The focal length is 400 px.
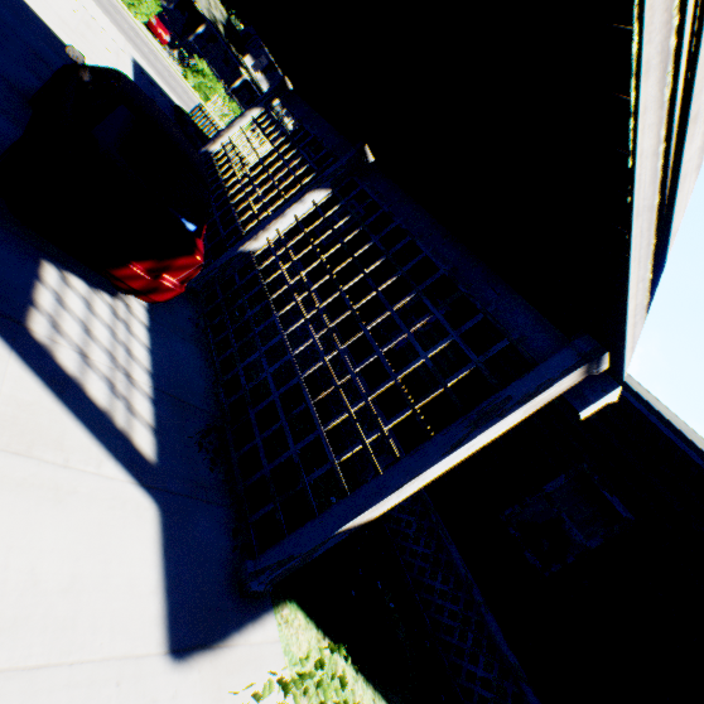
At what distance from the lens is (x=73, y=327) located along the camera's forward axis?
399 centimetres

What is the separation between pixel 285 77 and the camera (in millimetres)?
9377

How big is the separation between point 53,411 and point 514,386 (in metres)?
3.65

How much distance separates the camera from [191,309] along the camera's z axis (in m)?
6.45

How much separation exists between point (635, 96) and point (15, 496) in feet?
12.4

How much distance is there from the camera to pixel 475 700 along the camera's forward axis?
5.61 m

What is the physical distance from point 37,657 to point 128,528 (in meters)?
0.97

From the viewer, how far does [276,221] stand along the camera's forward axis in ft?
21.4

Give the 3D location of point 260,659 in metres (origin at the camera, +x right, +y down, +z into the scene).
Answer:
(-0.75, 2.53, 3.35)

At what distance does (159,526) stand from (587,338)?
3.77 m

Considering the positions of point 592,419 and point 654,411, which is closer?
point 654,411

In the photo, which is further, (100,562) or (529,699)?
(529,699)

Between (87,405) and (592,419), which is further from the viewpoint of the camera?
(592,419)

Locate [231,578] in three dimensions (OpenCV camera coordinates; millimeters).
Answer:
(-1066, 2021, 3642)

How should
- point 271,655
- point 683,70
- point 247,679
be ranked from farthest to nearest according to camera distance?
point 271,655 > point 247,679 > point 683,70

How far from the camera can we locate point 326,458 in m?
7.29

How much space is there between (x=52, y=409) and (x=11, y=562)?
1.20m

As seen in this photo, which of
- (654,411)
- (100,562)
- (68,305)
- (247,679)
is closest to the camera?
(100,562)

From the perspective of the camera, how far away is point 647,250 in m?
2.08

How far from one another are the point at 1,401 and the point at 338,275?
9.09m

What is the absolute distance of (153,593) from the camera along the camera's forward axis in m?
2.94

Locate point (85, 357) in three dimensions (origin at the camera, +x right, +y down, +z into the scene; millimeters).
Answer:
(-2479, 52, 3862)

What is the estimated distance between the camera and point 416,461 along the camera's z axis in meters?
3.40
